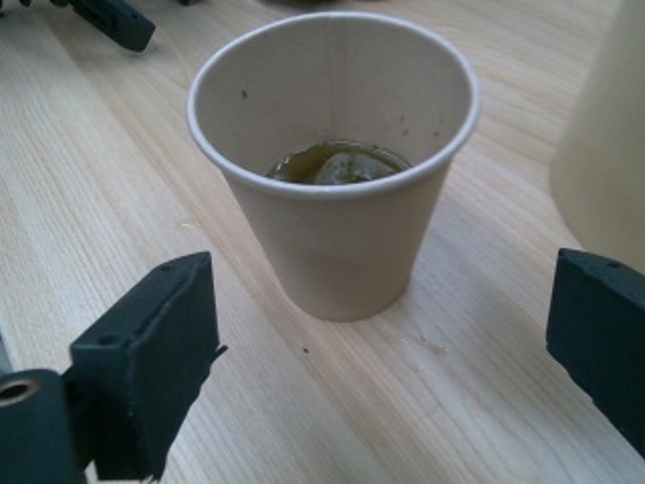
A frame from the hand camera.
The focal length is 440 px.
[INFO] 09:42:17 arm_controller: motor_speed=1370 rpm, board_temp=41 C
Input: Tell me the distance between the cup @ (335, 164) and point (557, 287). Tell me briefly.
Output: ~0.086m
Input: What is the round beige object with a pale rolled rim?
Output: A paper cup
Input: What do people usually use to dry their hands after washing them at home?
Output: A towel
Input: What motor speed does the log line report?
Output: The log line reports a motor speed of 1370 rpm.
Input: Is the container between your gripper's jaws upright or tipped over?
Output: Upright
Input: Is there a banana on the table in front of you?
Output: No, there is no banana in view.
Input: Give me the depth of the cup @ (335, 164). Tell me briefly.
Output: Roughly 0.154m from the viewpoint.
